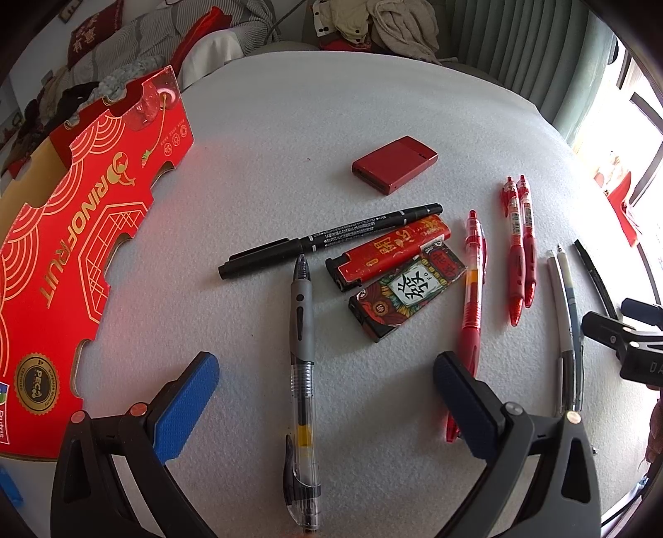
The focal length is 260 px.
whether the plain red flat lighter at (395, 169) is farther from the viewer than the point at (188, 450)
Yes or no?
Yes.
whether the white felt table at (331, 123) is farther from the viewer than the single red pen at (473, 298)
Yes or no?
Yes.
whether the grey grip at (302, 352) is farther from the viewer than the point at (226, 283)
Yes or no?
No.
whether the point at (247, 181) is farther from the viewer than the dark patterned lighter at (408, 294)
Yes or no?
Yes.
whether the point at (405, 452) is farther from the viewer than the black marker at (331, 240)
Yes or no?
No.
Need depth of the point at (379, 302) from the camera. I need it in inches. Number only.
4.1
